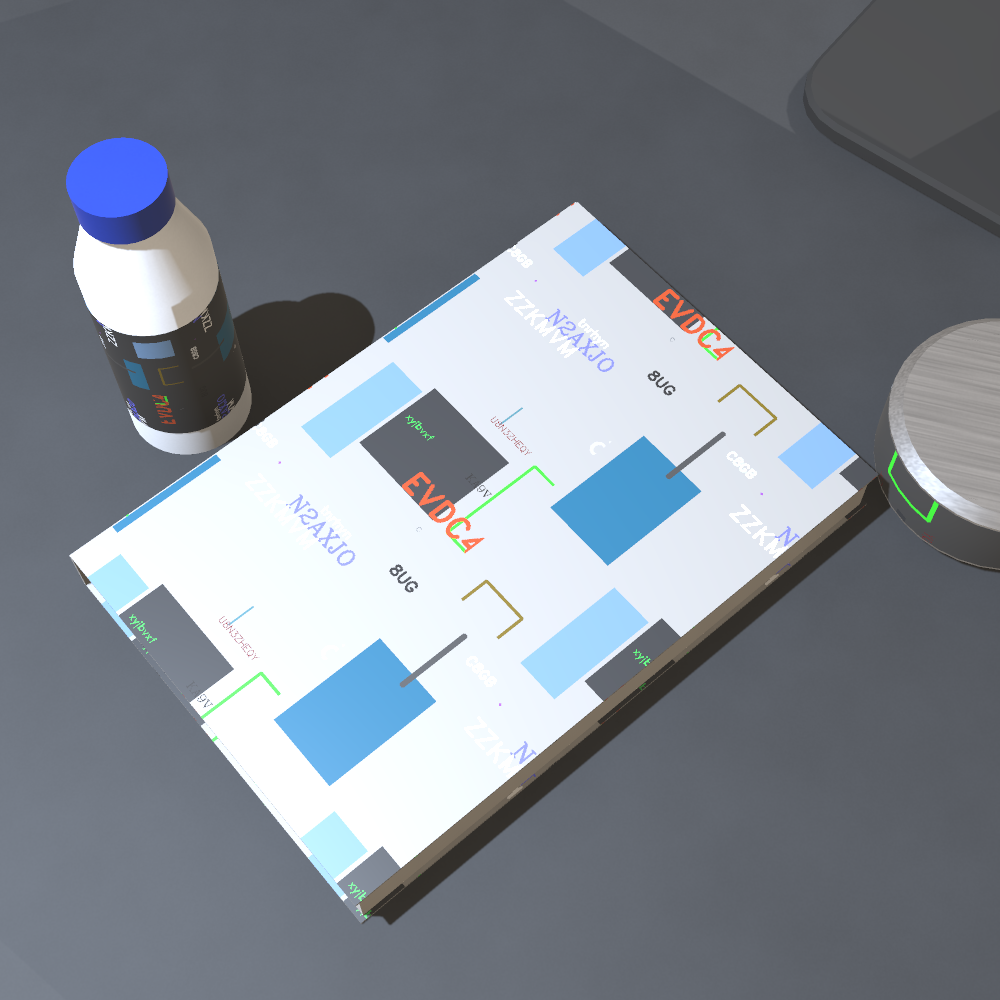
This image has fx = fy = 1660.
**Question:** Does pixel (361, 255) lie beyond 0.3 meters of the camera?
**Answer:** Yep

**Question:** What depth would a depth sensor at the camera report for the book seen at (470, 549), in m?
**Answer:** 0.550 meters

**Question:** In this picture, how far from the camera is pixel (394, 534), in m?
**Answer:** 0.553 meters

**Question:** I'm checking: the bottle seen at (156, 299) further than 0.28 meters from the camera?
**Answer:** Yep

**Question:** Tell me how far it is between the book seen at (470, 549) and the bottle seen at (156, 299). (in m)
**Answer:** 0.130 meters

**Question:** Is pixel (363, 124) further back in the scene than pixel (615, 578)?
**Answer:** Yep

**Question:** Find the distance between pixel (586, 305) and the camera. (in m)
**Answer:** 0.596 meters

